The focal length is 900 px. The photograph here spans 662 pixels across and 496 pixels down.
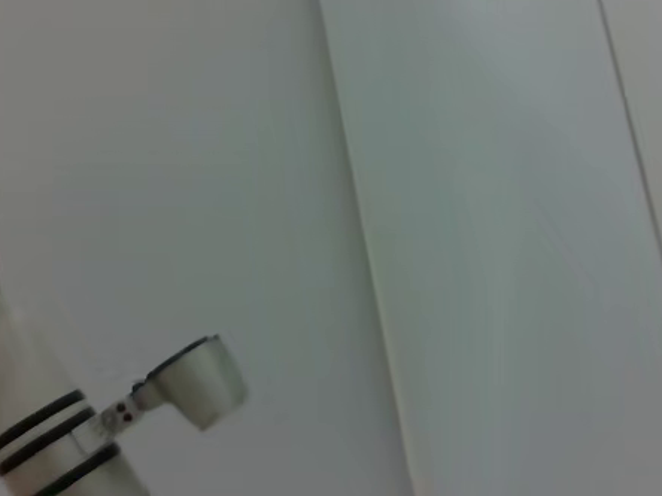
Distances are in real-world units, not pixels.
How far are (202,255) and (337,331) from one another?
0.155 metres

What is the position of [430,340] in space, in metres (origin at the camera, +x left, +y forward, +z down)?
(-0.088, 0.801, 0.083)

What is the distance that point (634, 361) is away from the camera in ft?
1.945

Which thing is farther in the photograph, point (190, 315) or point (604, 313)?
point (190, 315)

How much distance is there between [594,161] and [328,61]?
369mm

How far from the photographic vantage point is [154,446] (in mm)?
841

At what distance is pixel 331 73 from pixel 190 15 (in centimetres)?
14.8

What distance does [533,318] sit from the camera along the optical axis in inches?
27.08

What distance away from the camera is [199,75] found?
34.36 inches

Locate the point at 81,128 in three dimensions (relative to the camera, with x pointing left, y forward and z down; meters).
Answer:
(0.229, 0.839, -0.109)

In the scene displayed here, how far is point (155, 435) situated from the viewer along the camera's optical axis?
841 millimetres

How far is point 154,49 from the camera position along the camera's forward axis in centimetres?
86.1

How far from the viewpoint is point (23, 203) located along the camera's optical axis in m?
0.819

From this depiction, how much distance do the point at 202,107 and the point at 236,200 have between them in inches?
3.70

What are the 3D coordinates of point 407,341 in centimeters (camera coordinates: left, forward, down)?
(-7.1, 83.0, 8.7)

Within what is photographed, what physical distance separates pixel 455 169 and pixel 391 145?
9.5cm

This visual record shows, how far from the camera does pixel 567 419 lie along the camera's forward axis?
26.06 inches

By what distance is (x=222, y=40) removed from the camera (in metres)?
0.880

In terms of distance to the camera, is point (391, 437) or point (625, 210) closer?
point (625, 210)

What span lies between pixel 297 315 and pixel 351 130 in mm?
189

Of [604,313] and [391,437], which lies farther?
[391,437]
